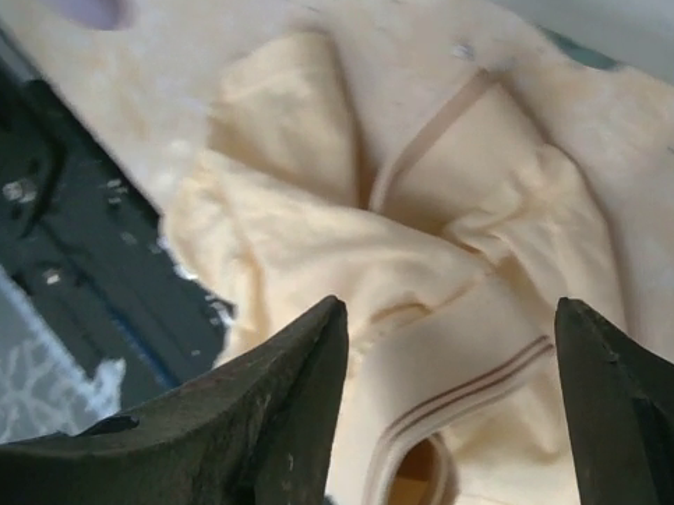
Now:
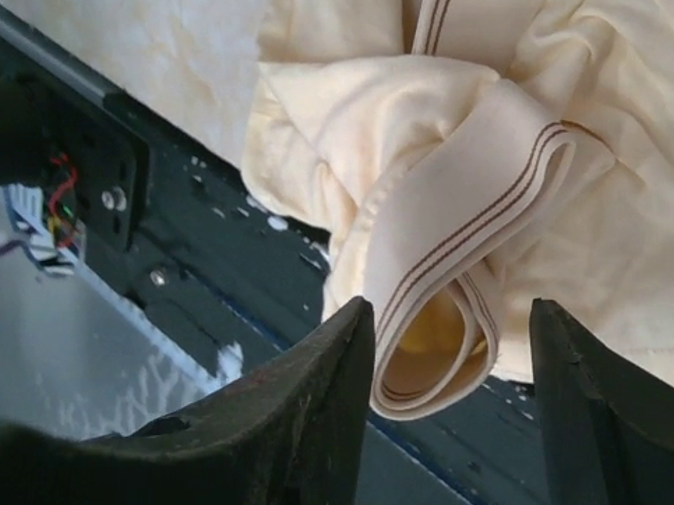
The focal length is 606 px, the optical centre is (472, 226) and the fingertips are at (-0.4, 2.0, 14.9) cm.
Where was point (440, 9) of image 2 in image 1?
[396, 181]
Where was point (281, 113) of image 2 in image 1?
[213, 187]
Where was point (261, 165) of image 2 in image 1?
[183, 225]
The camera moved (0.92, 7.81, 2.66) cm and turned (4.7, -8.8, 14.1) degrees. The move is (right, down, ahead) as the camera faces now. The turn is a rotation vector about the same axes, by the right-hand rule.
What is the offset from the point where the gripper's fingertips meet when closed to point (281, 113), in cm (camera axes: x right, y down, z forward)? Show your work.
In image 1: (213, 187)
Lens distortion: small
Corrected for the turn = (213, 187) rotated by (-4.7, 8.8, -14.1) degrees = (320, 287)
Disparity in y = 287 - 113 = 174 px
Pixels from centre = 287 - 226 = 61 px
Depth = (focal length × move down - pixels from centre × move ahead) / disparity = (606 × 7.81 - 61 × 2.66) / 174 = (4732.86 - 162.26) / 174 = 4570.6 / 174 = 26.3 cm
Right of the camera = (x - centre x) × depth / focal length = (281 - 472) × 26.3 / 606 = -8.3 cm
Down from the camera = (y - centre y) × depth / focal length = (113 - 226) × 26.3 / 606 = -4.9 cm
Offset = (right, down, depth) - fingertips = (-8.3, -4.9, 26.3) - (-0.4, 2.0, 14.9) = (-7.9, -6.9, 11.4) cm
Would the fingertips close on that exact spot? no
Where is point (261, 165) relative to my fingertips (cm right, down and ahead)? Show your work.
In image 1: (183, 225)
Lens distortion: small
Corrected for the turn = (183, 225) rotated by (-4.7, 8.8, -14.1) degrees = (302, 329)
Disparity in y = 329 - 165 = 164 px
Pixels from centre = 329 - 226 = 103 px
Depth = (focal length × move down - pixels from centre × move ahead) / disparity = (606 × 7.81 - 103 × 2.66) / 164 = (4732.86 - 273.98) / 164 = 4458.88 / 164 = 27.2 cm
Right of the camera = (x - centre x) × depth / focal length = (261 - 472) × 27.2 / 606 = -9.5 cm
Down from the camera = (y - centre y) × depth / focal length = (165 - 226) × 27.2 / 606 = -2.7 cm
Offset = (right, down, depth) - fingertips = (-9.5, -2.7, 27.2) - (-0.4, 2.0, 14.9) = (-9.1, -4.7, 12.3) cm
Would the fingertips close on that exact spot? no
